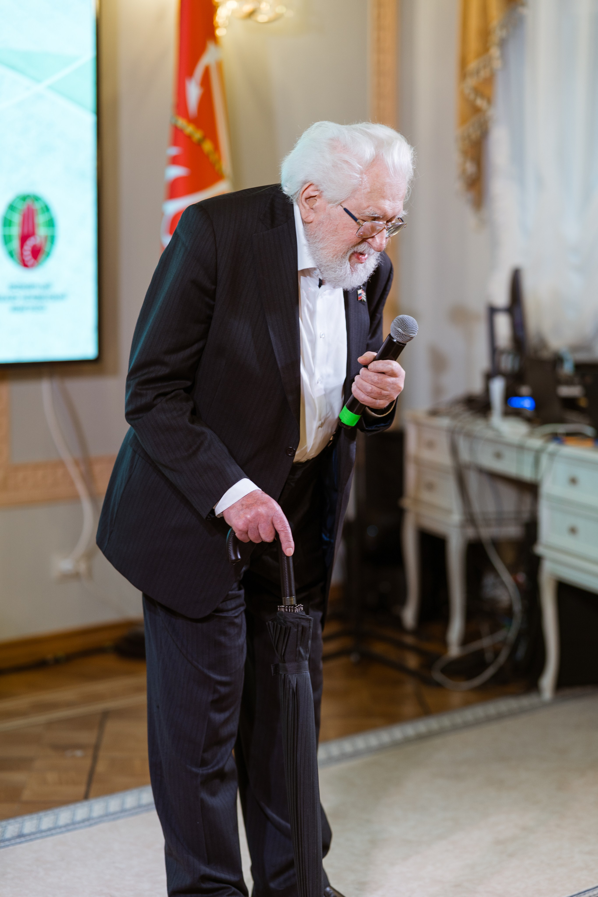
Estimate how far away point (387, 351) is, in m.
3.914
